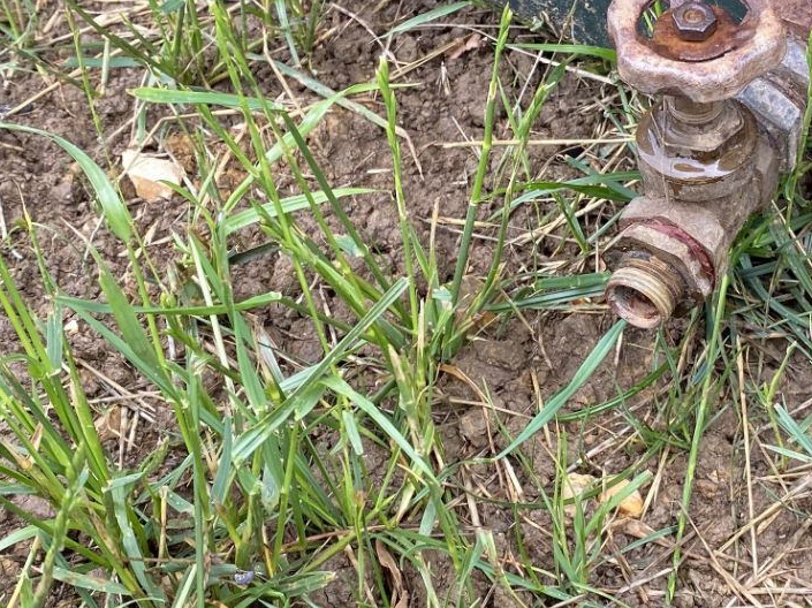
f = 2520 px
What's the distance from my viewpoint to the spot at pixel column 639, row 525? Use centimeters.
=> 84.6 centimeters
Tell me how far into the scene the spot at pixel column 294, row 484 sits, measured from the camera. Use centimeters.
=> 81.1 centimeters
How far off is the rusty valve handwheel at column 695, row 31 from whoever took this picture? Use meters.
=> 0.805 meters
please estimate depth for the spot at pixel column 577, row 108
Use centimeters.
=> 96.6 centimeters
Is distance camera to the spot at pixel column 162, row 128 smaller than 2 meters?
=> yes
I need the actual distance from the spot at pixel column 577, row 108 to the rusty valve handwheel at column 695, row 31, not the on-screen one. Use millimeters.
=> 168 millimeters
